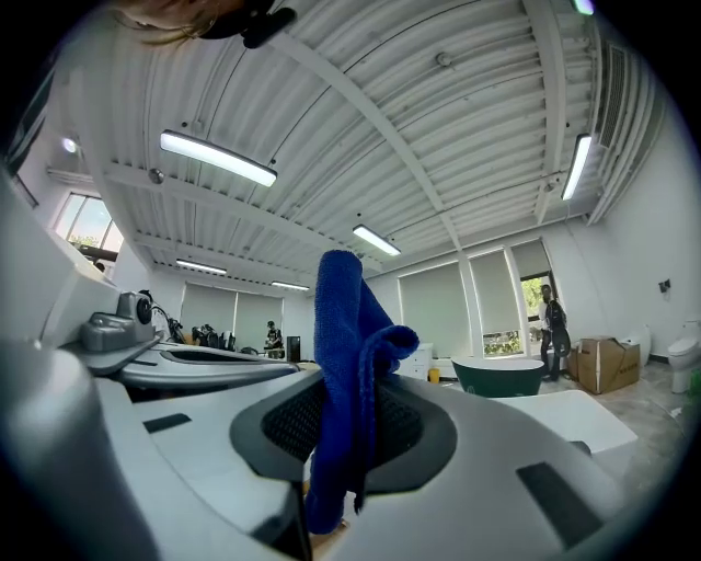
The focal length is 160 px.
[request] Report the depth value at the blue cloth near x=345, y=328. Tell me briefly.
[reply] About 7 centimetres.
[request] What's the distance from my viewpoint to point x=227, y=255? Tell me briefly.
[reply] Point x=227, y=255 sits about 319 centimetres away.
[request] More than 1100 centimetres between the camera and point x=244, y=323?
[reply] No
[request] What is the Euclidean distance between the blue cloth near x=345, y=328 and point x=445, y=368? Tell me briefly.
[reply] roughly 385 centimetres
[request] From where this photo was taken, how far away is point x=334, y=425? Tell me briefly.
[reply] It's roughly 6 centimetres from the lens.
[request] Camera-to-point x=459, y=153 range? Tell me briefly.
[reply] It's about 132 centimetres away.
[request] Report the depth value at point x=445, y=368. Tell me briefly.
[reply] About 294 centimetres.
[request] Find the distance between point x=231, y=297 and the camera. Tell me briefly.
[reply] Around 430 centimetres.
